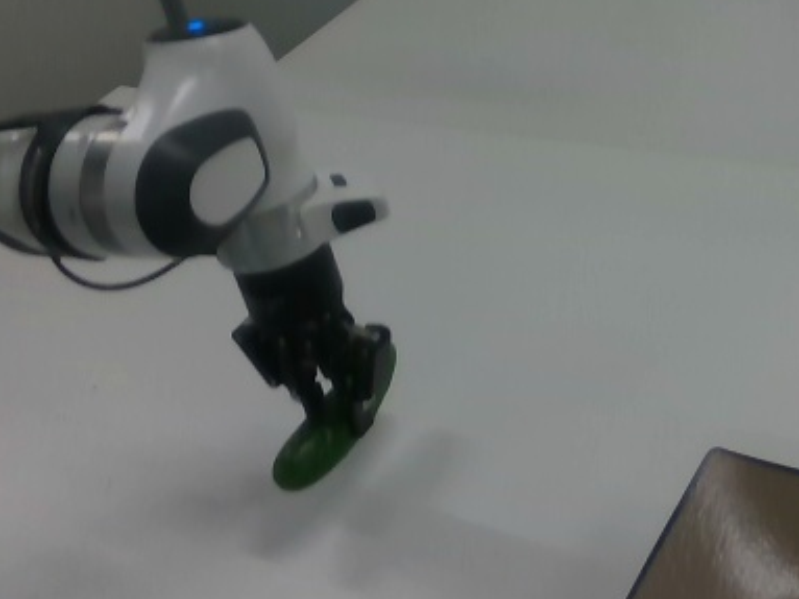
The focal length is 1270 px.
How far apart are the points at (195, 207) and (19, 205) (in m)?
0.12
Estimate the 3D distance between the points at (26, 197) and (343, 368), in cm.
27.8
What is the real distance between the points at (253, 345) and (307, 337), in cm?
6.4
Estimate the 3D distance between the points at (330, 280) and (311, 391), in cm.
12.5
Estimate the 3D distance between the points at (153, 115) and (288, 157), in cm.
11.7
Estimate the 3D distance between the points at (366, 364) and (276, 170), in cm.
17.1
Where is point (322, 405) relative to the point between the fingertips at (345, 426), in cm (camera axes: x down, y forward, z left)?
-1.6, 0.5, 2.0
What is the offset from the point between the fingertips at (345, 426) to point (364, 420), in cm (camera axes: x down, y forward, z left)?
-1.0, -2.6, -1.9
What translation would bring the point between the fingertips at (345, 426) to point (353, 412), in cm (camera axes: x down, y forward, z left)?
-1.7, -3.4, -1.1
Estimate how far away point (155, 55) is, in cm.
83.4
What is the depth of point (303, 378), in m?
1.02
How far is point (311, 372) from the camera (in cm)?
102.7
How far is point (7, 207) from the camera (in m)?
0.82
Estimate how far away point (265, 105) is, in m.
0.87
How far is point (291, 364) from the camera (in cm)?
99.1
